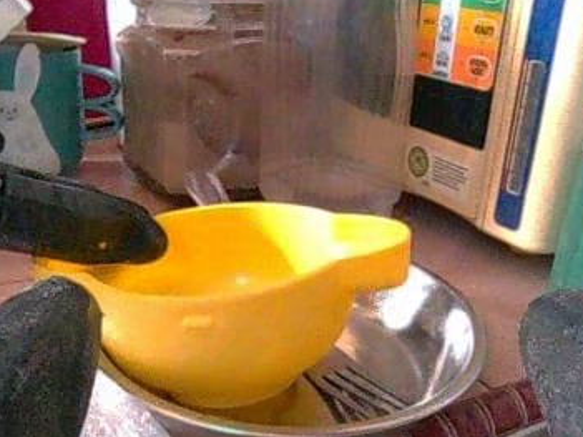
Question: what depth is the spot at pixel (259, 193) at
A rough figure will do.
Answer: 47 centimeters.

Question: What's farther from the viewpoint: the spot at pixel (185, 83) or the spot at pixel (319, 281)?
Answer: The spot at pixel (185, 83).

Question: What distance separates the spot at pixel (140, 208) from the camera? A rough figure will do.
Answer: 27 centimeters.

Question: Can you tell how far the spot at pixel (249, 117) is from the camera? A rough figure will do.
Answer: 45 centimeters.

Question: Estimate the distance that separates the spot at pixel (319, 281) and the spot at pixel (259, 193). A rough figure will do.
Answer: 26 centimeters.

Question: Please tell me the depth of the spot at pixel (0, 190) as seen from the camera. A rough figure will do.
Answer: 23 centimeters.

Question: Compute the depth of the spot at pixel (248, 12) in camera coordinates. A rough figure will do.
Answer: 43 centimeters.

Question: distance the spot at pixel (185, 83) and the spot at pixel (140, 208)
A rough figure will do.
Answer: 18 centimeters.

